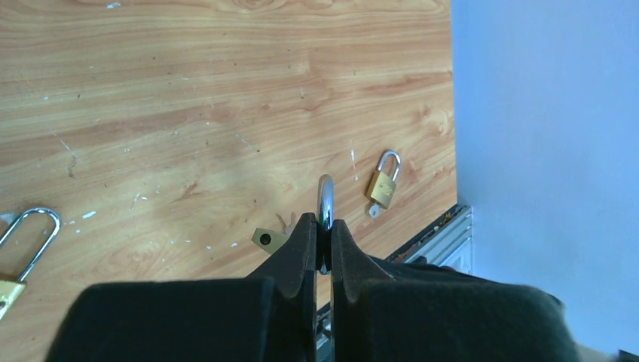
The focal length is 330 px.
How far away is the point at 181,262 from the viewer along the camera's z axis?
0.288m

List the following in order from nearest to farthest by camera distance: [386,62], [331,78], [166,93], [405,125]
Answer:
1. [166,93]
2. [331,78]
3. [386,62]
4. [405,125]

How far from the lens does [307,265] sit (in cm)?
8.9

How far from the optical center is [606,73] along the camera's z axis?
19.67 inches

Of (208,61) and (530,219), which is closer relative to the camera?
(208,61)

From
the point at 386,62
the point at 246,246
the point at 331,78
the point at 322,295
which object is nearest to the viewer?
the point at 246,246

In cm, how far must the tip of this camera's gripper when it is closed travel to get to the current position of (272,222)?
21.2

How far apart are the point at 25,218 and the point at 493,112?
69.6 centimetres

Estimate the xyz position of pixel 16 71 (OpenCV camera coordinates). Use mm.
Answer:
(-193, -70, 201)

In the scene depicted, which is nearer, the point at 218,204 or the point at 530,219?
the point at 218,204

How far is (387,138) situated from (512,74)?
1.006ft

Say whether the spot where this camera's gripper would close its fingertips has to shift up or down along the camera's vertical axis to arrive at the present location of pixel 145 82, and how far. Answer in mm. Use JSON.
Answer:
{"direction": "up", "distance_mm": 98}

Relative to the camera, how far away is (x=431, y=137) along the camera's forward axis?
1.850 ft

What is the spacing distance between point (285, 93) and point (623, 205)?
23.09 inches

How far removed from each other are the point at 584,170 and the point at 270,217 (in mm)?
553

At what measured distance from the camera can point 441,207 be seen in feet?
2.046

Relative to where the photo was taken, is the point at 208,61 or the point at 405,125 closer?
the point at 208,61

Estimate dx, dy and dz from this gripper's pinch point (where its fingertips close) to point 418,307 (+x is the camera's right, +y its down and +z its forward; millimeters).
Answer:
(10, -6, -117)

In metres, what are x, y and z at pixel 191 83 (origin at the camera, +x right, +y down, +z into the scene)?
(-0.113, -0.086, 0.275)

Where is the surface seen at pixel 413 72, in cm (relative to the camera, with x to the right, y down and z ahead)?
(13.6, -17.3, 50.2)

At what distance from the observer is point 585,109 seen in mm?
531

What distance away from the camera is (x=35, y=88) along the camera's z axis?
0.682 feet

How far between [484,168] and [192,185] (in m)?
0.602

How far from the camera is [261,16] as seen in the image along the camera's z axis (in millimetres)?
311

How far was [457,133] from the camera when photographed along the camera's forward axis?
2.289ft

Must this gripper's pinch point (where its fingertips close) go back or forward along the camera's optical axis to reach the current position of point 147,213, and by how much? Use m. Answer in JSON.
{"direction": "forward", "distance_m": 0.114}

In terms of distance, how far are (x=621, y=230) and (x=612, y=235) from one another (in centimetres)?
1.7
